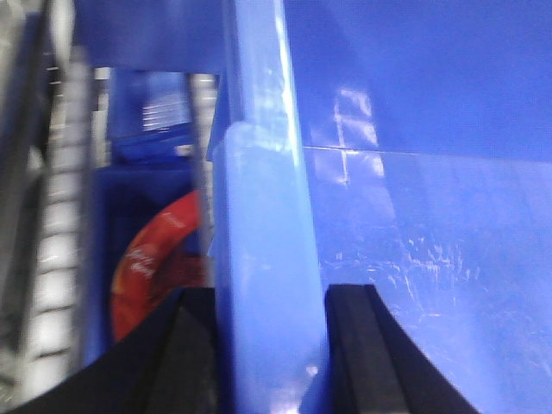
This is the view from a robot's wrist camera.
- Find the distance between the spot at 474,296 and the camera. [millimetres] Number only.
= 300
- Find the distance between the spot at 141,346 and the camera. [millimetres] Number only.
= 80
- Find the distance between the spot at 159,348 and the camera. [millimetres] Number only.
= 79
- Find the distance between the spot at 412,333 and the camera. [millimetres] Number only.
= 280
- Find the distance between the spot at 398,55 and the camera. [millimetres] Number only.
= 253
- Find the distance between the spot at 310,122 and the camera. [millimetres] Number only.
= 311
